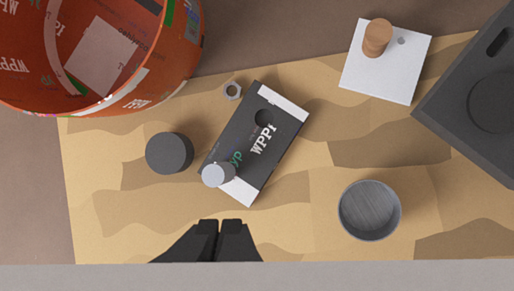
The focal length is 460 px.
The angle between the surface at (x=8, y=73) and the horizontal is 87 degrees.
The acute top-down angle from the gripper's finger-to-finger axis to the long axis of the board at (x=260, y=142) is 57 degrees.
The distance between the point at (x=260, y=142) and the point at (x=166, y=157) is 3 in.
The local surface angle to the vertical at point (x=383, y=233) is 4 degrees.
